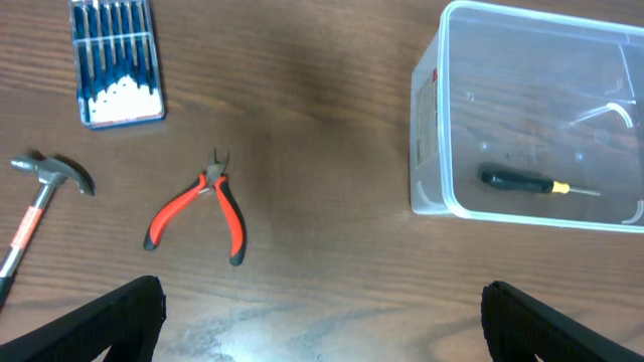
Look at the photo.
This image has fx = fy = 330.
What two moves in the plane perpendicular to the gripper's axis would put the TCP in line with the container at column 528, row 75 in cm? -> Move the gripper 22.7 cm right and 1.9 cm up.
What two moves in the plane perpendicular to the gripper's axis would put the TCP in line with the drill-bit case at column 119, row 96 in cm? -> Move the gripper 19.8 cm left and 0.9 cm up.
how far is the container at column 528, row 75 in front of gripper along the direction its pointing
Give it in cm. -> About 30.6 cm, forward only.
How much reach is still needed along the approach axis to get level with the hammer in cm? -> That'd be 18.7 cm.
how far left-right is the hammer relative to the hand
Give it in cm. -> 23.8 cm left.
Is the drill-bit case still farther away than 61 cm along the line the tool tip is pointing? -> no
